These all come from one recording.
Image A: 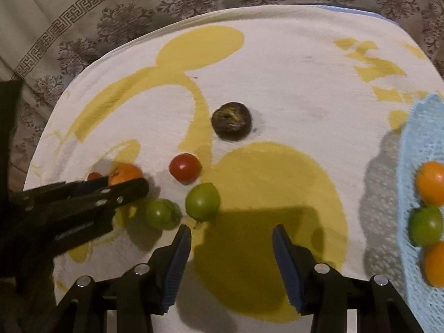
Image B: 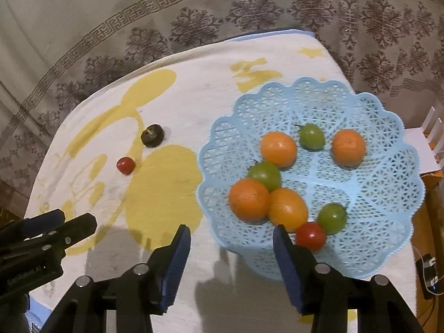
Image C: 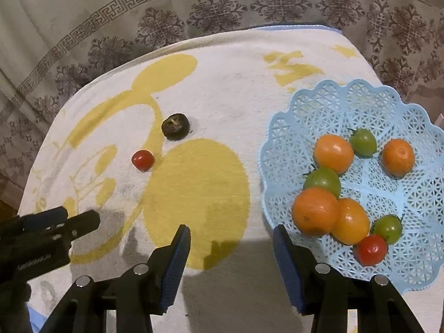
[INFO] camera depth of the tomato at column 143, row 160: 24.8 cm.
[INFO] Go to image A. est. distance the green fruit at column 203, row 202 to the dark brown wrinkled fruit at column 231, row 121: 7.6 cm.
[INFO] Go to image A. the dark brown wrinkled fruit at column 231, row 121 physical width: 3.9 cm.
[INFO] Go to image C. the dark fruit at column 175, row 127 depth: 25.4 cm.
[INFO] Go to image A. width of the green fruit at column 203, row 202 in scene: 3.0 cm.
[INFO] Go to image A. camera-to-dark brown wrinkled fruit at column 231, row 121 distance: 18.0 cm.
